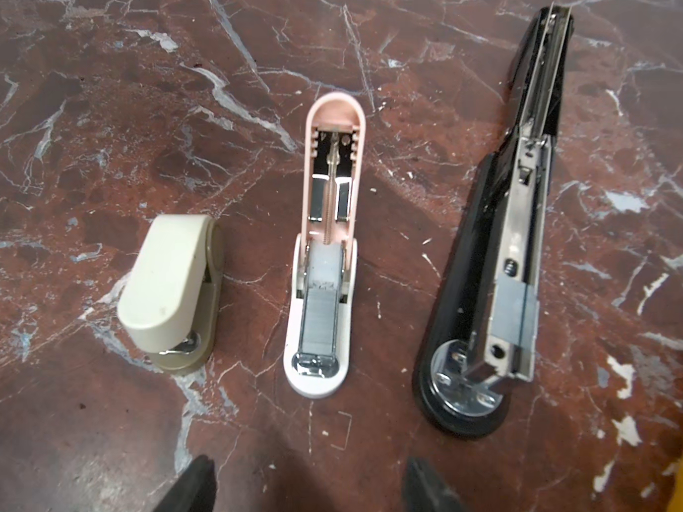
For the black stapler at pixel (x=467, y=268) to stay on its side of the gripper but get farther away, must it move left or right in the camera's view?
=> Right
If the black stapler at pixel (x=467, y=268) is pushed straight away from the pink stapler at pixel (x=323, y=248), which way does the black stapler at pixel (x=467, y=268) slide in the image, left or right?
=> Right
